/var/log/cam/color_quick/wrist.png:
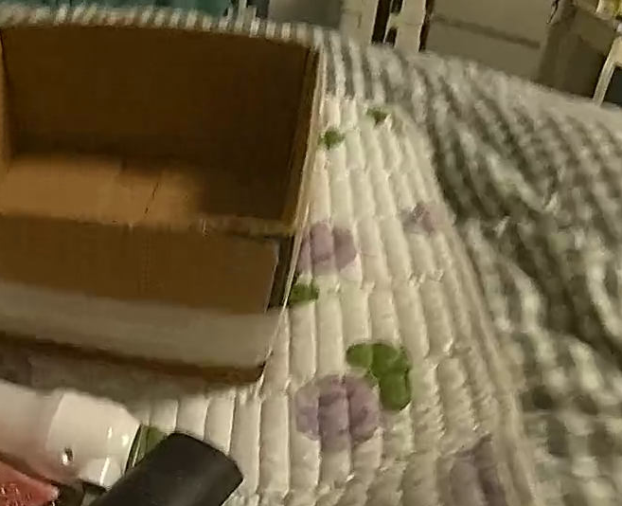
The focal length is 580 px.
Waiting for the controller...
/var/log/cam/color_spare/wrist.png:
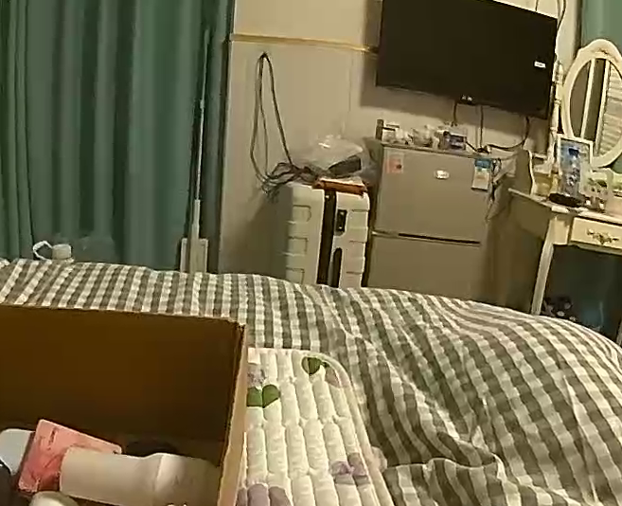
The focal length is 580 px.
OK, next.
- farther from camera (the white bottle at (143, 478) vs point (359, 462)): point (359, 462)
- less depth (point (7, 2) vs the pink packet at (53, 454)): the pink packet at (53, 454)
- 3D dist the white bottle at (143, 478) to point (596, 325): 221.8cm
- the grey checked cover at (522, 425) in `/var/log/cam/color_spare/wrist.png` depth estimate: 37.7cm
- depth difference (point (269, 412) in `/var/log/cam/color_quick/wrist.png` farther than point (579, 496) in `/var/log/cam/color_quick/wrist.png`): 10.4cm
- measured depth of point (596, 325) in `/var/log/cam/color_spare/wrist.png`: 214.8cm
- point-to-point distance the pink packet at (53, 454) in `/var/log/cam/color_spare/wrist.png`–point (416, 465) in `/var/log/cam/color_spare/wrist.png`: 25.4cm
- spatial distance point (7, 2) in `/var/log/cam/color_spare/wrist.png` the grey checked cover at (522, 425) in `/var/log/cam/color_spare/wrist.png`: 242.3cm
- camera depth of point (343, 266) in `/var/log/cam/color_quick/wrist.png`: 35.6cm
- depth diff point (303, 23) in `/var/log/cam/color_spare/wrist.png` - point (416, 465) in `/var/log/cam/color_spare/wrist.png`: 179.6cm
